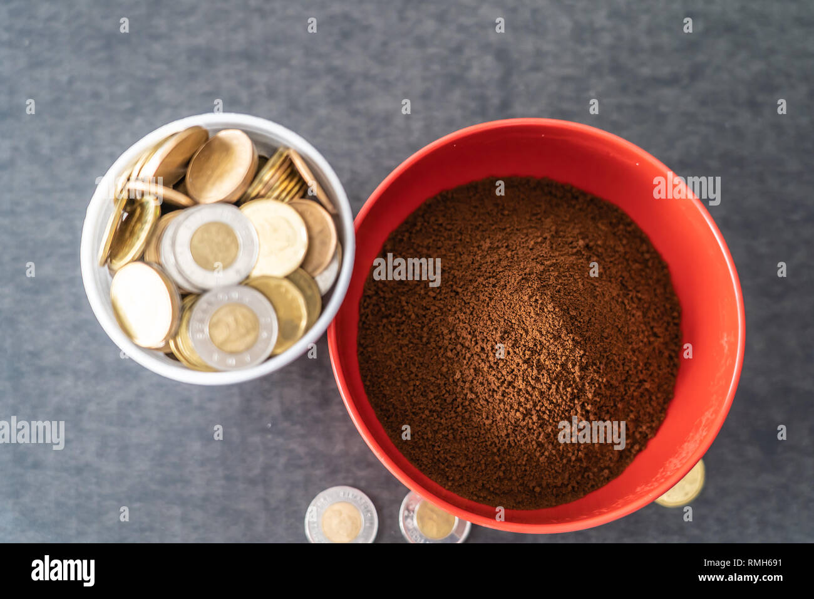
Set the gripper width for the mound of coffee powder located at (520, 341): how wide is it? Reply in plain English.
Somewhere near 4.1 inches.

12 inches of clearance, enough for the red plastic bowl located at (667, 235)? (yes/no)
Yes.

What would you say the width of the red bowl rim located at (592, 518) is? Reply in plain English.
Probably around 5.0 inches.

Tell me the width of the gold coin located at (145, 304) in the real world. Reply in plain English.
I'd estimate 1.1 inches.

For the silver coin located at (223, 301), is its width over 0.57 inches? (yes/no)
Yes.

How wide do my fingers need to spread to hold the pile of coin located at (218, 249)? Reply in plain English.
About 2.9 inches.

